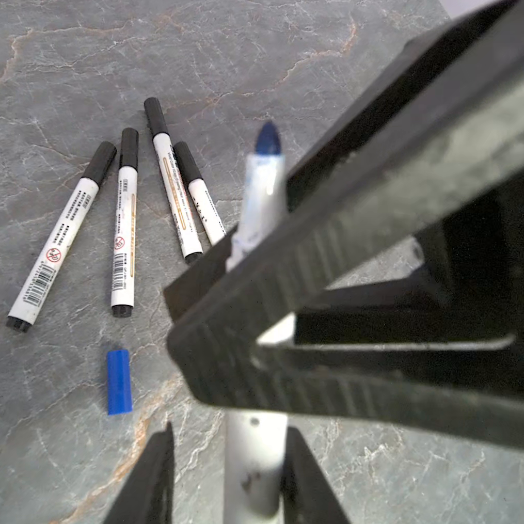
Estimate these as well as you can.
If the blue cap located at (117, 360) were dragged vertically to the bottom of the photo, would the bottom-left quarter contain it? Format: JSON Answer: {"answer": "yes"}
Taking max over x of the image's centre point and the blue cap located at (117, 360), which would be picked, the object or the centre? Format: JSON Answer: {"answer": "the centre"}
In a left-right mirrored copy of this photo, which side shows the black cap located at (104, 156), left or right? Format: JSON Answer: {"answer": "right"}
